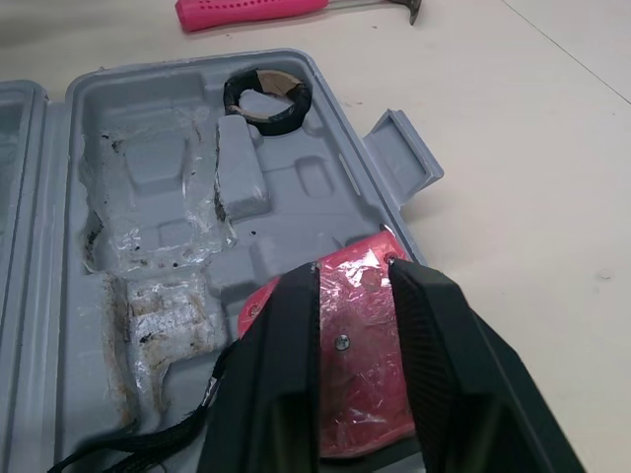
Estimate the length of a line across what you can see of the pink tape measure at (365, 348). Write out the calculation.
Actual size ≈ 6.3 cm
Edges: (364, 240), (367, 453)
Apparent size = √((367 − 364)² + (453 − 240)²) = 213 px
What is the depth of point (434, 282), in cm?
7.7
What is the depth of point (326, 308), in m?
0.116
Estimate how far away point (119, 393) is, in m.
0.112
